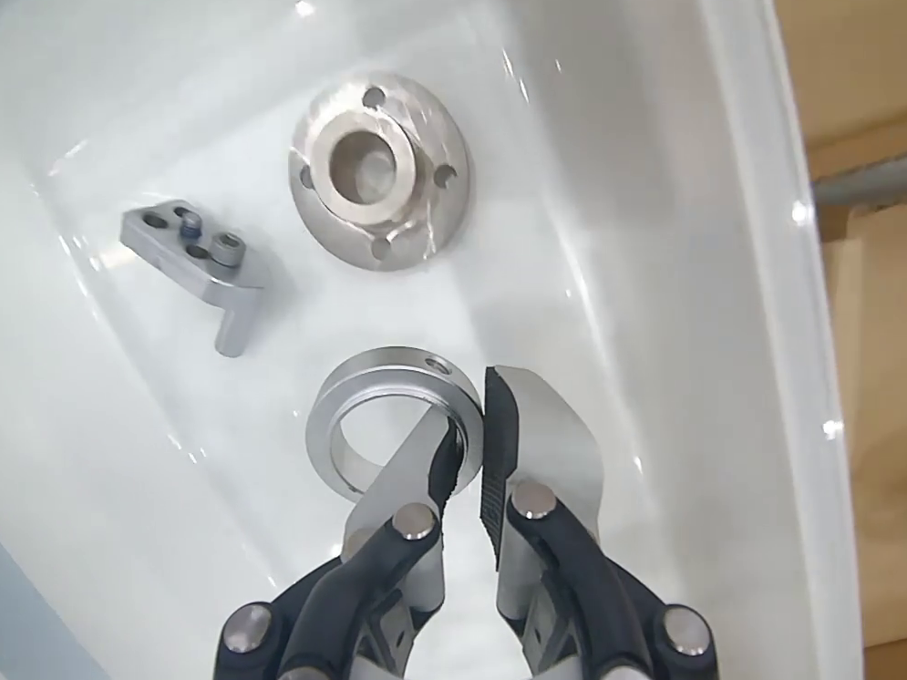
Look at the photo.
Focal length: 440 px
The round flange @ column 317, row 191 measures 2.3 in across.
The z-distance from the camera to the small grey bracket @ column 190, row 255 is 5.4 in.
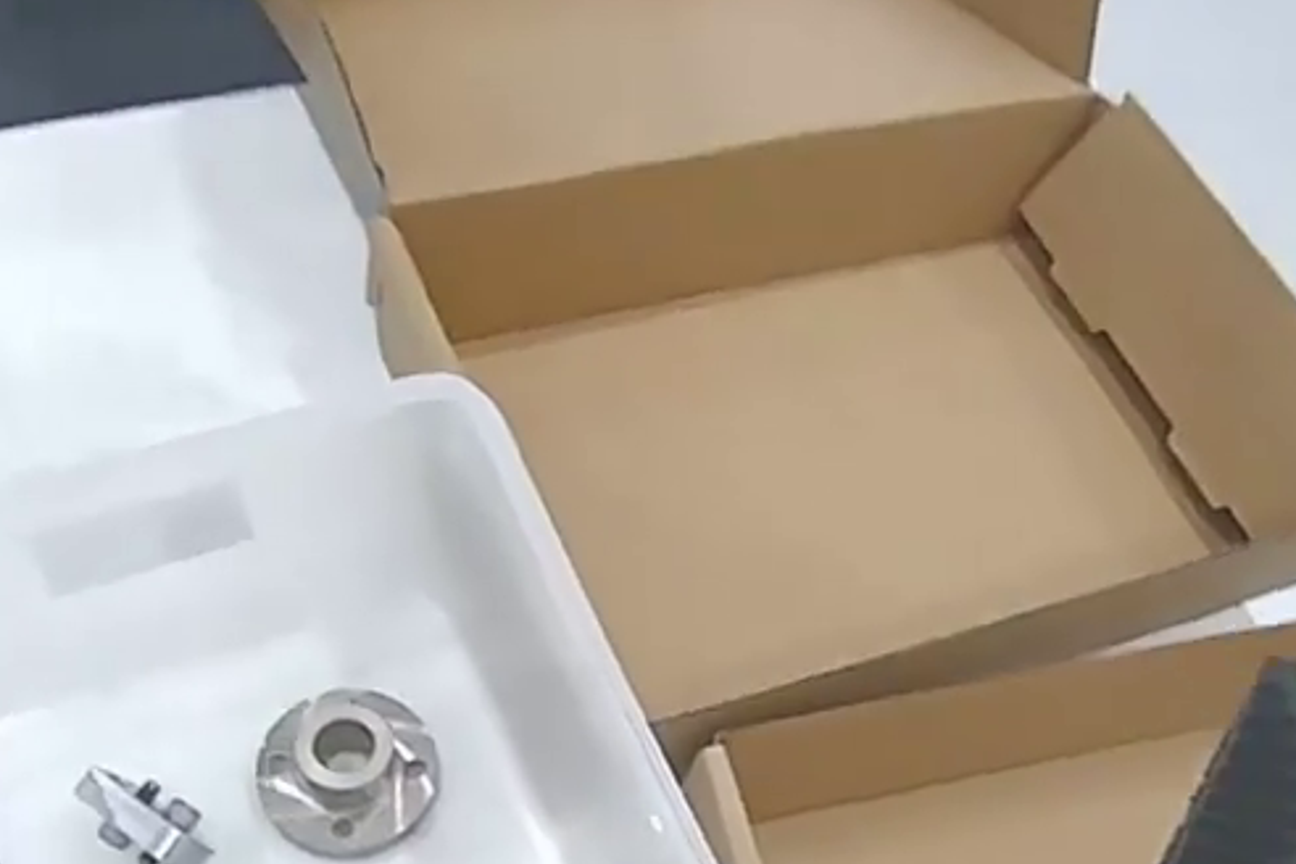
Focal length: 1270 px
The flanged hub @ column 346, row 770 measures 2.1 in across.
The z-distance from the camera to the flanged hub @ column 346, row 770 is 15.3 in.
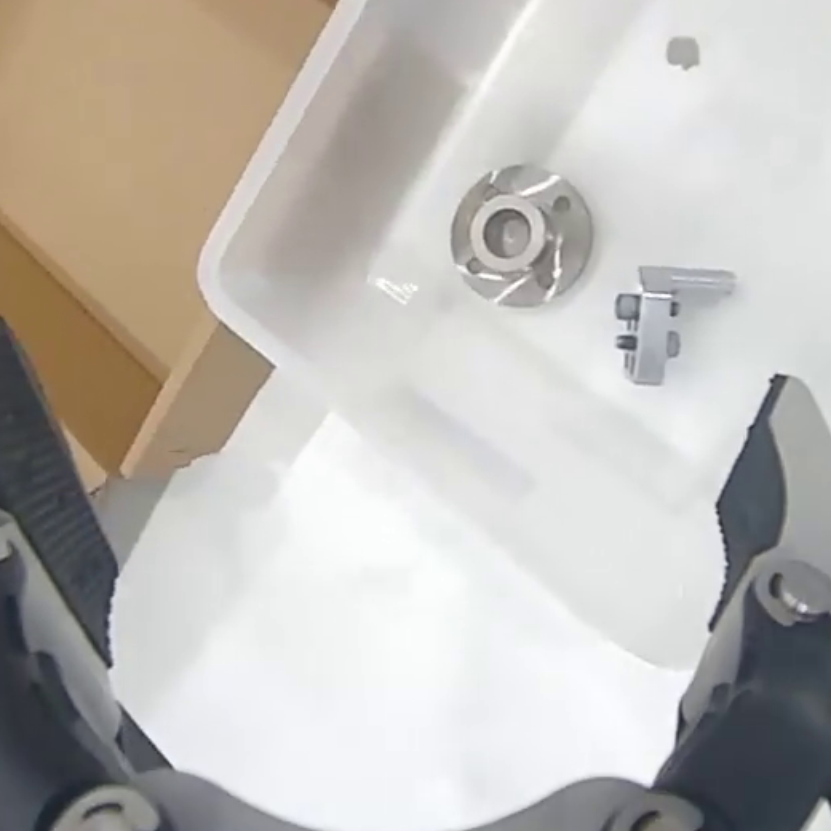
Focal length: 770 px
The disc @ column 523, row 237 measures 2.1 in across.
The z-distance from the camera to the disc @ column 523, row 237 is 11.5 in.
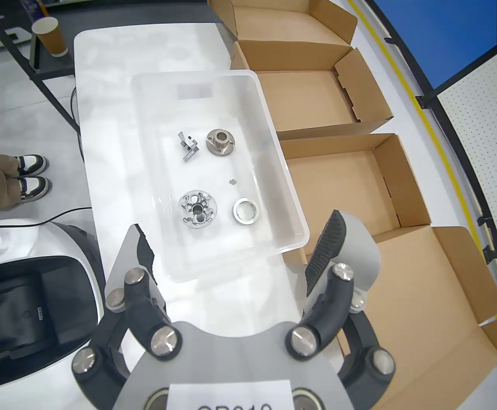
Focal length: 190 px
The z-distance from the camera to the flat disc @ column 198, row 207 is 11.1 in.
